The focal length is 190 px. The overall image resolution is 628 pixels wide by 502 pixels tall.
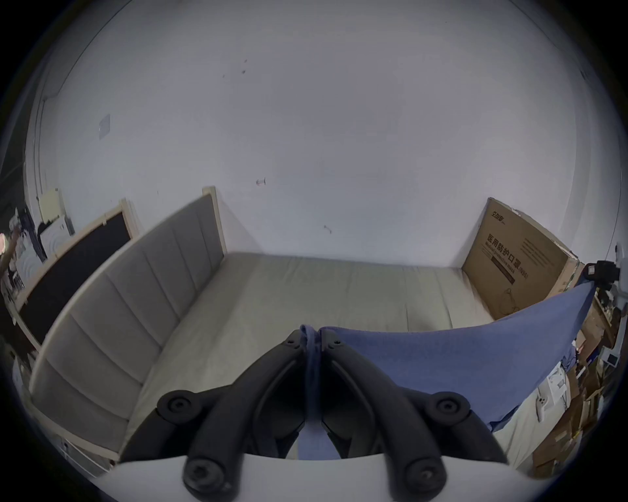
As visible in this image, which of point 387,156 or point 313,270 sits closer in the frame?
point 387,156

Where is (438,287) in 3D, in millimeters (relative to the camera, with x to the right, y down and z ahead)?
(652, 185, 823)

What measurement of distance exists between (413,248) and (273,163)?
2.765 feet

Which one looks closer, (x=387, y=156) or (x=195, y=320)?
(x=195, y=320)

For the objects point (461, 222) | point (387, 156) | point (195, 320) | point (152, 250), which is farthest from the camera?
point (461, 222)

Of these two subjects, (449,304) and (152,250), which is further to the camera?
(449,304)

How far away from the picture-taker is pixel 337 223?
0.91 m

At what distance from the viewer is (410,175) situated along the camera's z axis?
2.414 ft

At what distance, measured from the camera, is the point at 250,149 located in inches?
28.91

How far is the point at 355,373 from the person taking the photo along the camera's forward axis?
0.208 ft

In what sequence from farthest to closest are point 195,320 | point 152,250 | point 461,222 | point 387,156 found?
point 461,222 > point 387,156 > point 195,320 > point 152,250

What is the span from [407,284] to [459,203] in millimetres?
521

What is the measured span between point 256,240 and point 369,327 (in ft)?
2.36

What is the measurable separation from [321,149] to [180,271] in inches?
30.32

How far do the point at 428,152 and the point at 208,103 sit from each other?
105.3 centimetres

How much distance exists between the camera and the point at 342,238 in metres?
0.94

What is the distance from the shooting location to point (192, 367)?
1.450 feet

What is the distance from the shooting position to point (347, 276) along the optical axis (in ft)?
2.89

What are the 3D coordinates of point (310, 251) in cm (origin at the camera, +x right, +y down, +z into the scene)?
(-1.8, -0.4, 100.1)

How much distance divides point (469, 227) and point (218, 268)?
1.42 meters

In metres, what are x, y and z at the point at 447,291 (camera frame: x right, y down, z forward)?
(0.692, 0.206, 0.795)

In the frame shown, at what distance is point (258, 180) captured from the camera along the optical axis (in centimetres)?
81.5

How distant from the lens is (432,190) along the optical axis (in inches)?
29.85
